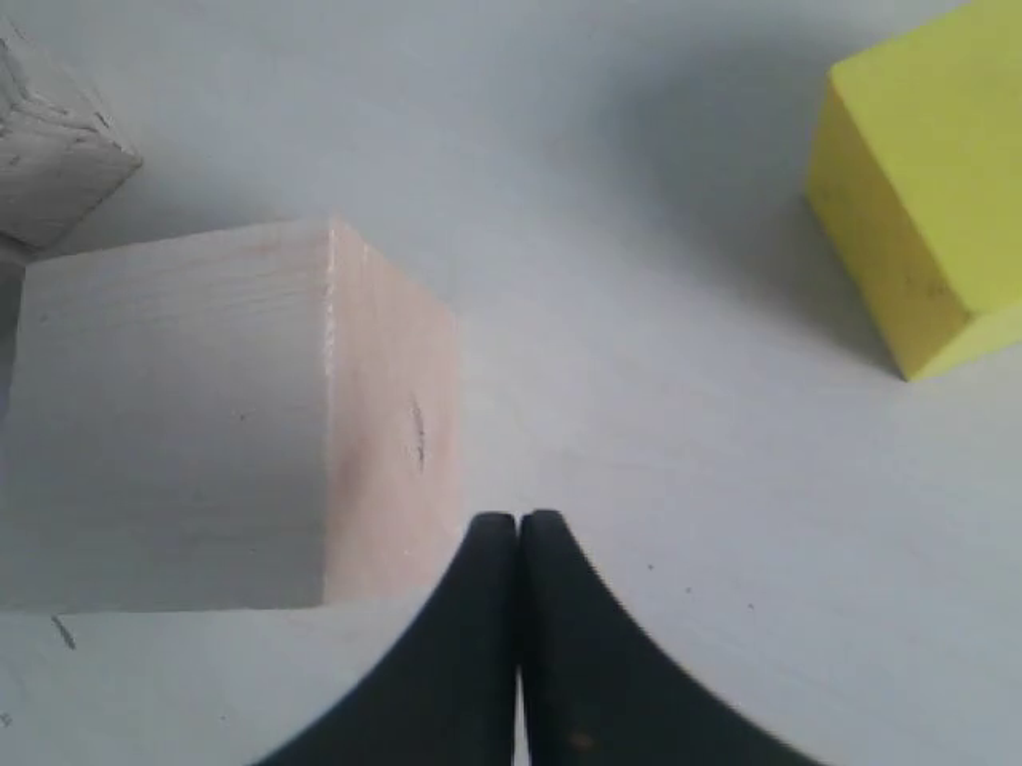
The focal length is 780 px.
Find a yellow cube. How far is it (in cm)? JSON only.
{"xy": [917, 152], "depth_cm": 15.7}
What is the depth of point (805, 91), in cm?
23.1
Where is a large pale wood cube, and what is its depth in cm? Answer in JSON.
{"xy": [232, 423], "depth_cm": 15.9}
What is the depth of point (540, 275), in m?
0.239
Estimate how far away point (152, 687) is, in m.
0.242
